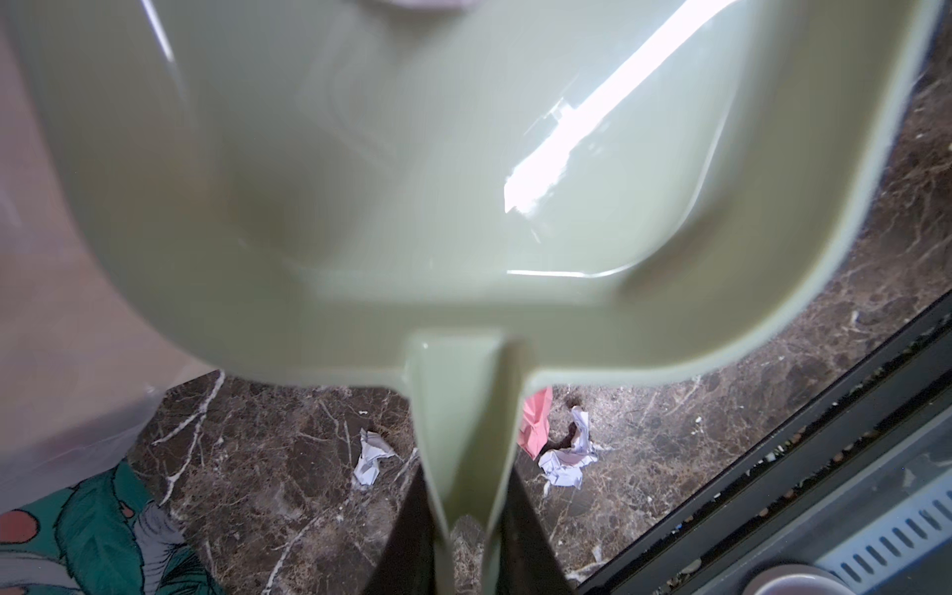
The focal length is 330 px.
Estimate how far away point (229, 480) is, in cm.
38.6
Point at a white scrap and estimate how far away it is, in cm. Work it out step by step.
Position in the image: (375, 449)
Edges: (370, 484), (379, 434)
Size in pixels = √((379 − 370)² + (484 − 434)²) = 51 px
Physical size ≈ 5.0 cm
Distance from the camera = focal length × physical size ÷ size in pixels = 330 × 5.0 ÷ 51 = 32.4 cm
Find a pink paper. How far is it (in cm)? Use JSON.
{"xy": [533, 428], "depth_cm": 28.5}
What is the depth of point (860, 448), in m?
0.261
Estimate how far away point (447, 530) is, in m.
0.068
